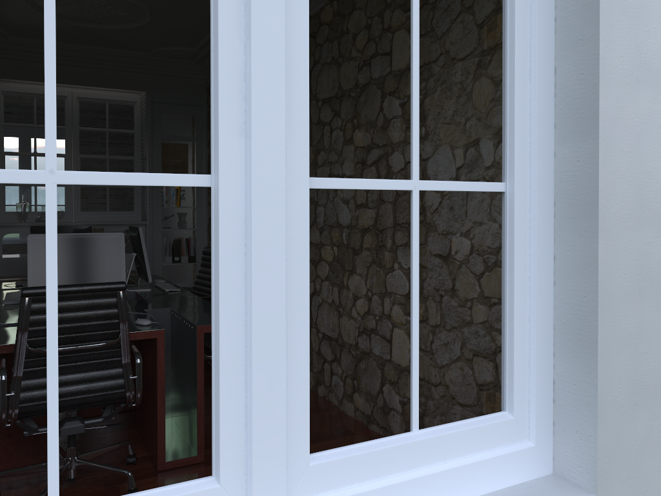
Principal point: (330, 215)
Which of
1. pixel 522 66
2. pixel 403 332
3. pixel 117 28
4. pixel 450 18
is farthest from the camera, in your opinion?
pixel 117 28

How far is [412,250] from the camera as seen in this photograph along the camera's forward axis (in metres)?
1.28

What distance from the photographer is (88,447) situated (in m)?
3.23

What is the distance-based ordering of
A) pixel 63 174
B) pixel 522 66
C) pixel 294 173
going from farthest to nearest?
1. pixel 522 66
2. pixel 294 173
3. pixel 63 174

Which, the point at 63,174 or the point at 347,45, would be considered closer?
the point at 63,174

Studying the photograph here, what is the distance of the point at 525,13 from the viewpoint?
140cm

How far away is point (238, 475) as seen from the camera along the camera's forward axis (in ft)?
3.51

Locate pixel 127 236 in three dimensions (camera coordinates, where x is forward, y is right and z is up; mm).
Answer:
(6394, -2271, -231)

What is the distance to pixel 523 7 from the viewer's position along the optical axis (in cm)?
140

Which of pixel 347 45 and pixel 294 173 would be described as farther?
pixel 347 45

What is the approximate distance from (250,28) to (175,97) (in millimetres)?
5805

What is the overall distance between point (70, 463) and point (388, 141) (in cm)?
232

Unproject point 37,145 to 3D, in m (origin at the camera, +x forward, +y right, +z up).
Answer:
(6.22, -3.19, 0.77)

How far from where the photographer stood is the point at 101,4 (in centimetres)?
459

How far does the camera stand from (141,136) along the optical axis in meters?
6.70

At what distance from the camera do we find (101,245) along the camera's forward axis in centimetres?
315

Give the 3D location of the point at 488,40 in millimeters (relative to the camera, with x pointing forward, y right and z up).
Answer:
(2587, 714, 795)

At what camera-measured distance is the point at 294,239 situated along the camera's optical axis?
44.0 inches

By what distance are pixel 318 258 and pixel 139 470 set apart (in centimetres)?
180

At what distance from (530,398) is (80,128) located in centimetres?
615

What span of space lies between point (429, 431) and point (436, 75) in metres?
2.05

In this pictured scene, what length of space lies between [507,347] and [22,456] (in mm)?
2737

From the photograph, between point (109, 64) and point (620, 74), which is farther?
point (109, 64)
